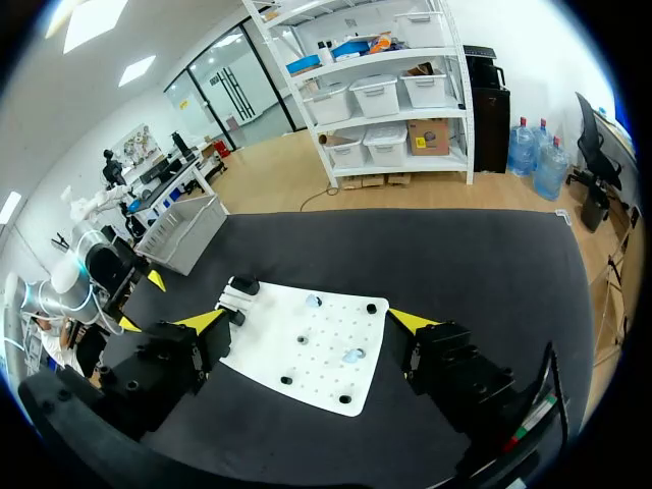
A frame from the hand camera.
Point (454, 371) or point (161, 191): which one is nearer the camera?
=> point (454, 371)
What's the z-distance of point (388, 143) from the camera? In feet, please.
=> 4.3 feet
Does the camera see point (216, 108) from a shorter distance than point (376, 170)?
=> nope
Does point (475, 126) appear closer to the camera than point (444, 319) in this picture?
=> nope
